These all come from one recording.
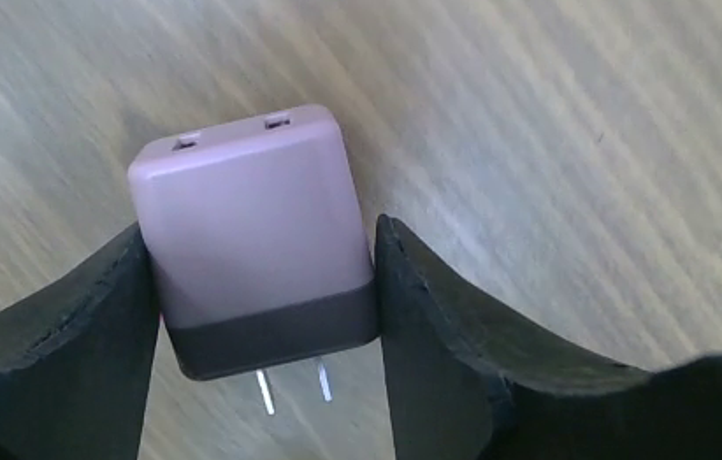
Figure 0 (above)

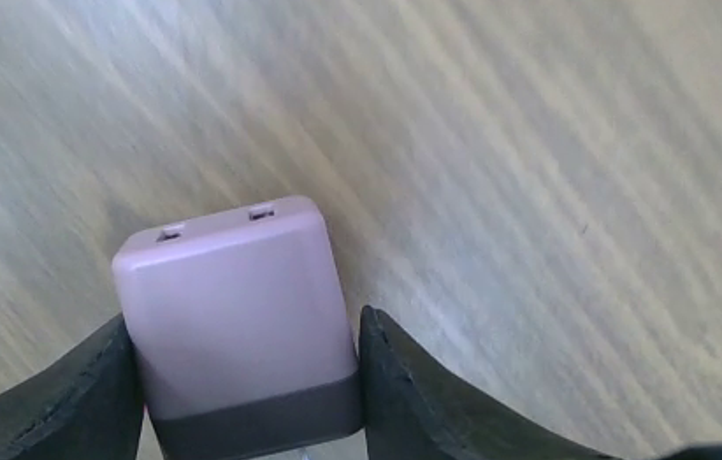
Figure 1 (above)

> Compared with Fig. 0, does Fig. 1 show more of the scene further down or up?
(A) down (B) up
(B)
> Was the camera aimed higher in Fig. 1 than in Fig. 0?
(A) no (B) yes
(B)
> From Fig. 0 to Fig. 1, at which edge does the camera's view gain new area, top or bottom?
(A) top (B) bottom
(A)
